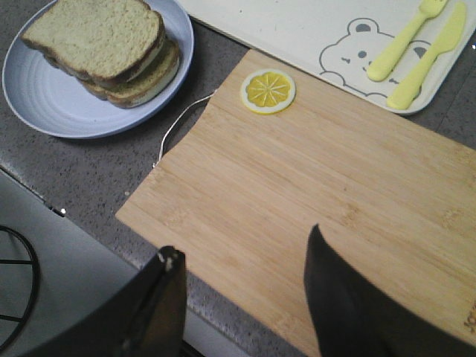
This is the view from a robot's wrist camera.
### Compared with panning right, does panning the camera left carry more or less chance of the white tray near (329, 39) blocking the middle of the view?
Less

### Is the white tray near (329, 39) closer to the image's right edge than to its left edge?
Yes

